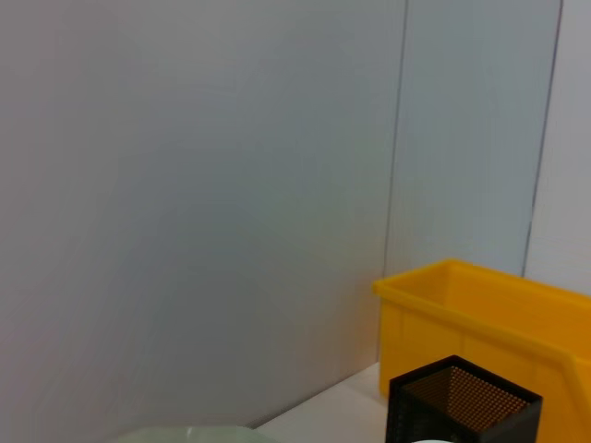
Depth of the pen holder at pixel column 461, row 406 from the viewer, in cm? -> About 42.6 centimeters.
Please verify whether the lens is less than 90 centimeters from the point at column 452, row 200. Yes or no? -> Yes.
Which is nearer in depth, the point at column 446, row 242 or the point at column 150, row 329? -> The point at column 150, row 329.
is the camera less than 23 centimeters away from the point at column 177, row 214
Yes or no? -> No.
